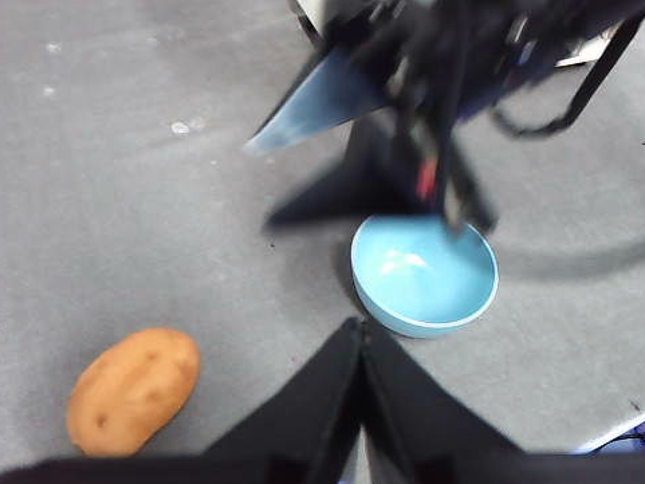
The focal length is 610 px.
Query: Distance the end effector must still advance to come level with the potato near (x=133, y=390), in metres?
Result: Approx. 0.216 m
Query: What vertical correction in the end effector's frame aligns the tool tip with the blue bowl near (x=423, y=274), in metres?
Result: Down 0.167 m
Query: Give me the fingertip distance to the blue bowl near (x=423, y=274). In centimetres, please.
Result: Approx. 41.8 cm
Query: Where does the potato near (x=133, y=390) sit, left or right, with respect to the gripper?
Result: Left
